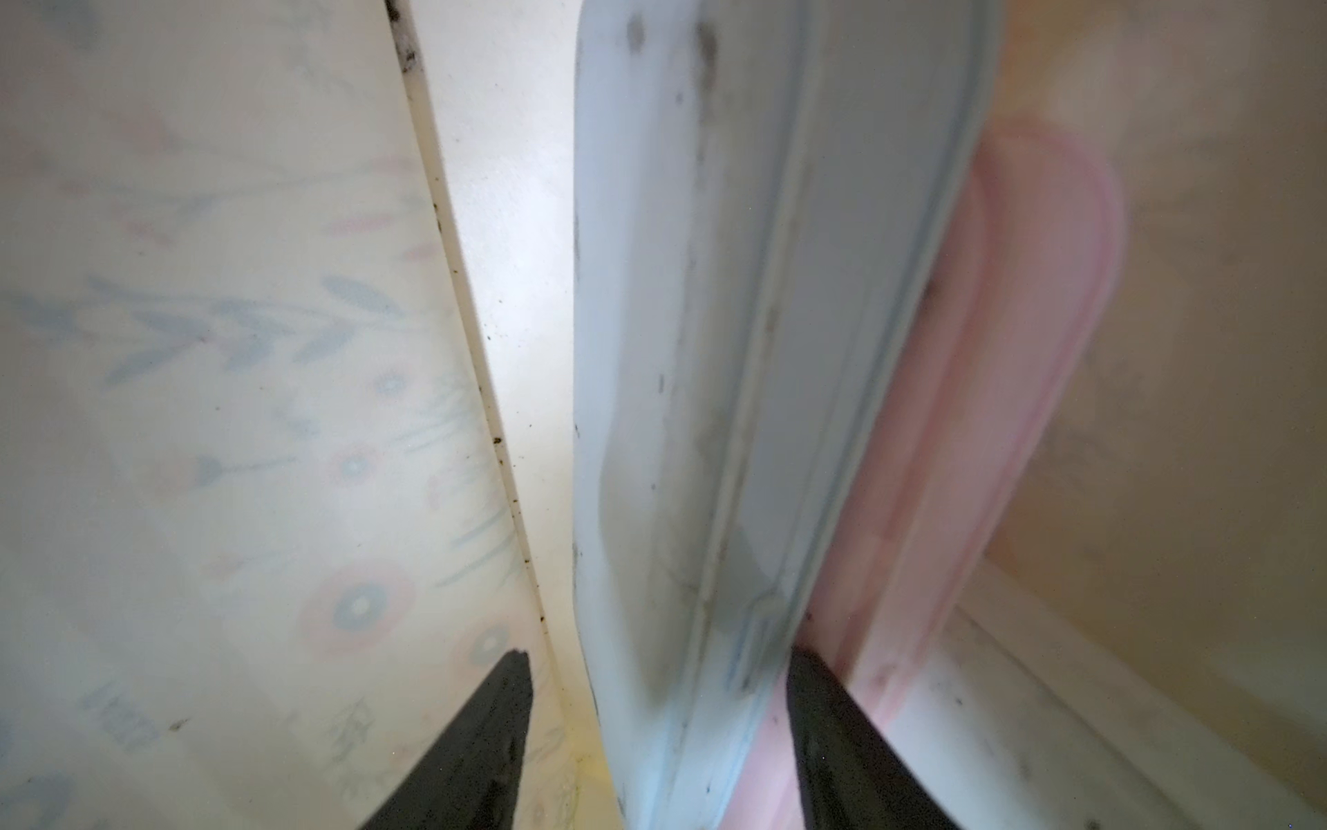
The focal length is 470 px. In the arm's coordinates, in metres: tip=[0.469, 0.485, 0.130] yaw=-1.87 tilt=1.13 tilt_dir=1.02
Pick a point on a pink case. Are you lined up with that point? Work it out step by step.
Pink case: pixel (868, 597)
Where the gripper would land if it went straight down: (701, 660)
Error right in the image ≈ 0.019 m
Error up in the image ≈ 0.019 m
Image right, in the arm's axes = (cos(yaw), sin(yaw)) = (cos(-1.87), sin(-1.87)) = (-0.295, -0.956)
Image up, in the arm's axes = (-sin(yaw), cos(yaw)) = (0.956, -0.295)
Move = error right · image right + error up · image up = 0.019 · (-0.295, -0.956) + 0.019 · (0.956, -0.295) = (0.013, -0.024) m
Goal = tip + move = (0.469, 0.485) + (0.013, -0.024) = (0.482, 0.461) m
Distance to move = √(0.013² + (-0.024)²) = 0.027 m
Lined up (within 0.02 m)? 0.027 ≥ 0.02, so no
